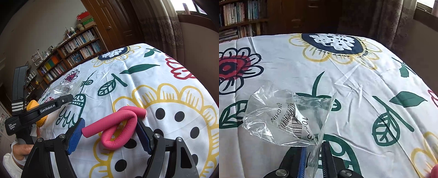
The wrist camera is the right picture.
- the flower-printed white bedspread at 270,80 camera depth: 20.2 centimeters
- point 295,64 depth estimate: 24.3 centimeters
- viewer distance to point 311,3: 143.3 centimeters
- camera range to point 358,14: 131.1 centimeters
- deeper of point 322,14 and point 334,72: point 322,14
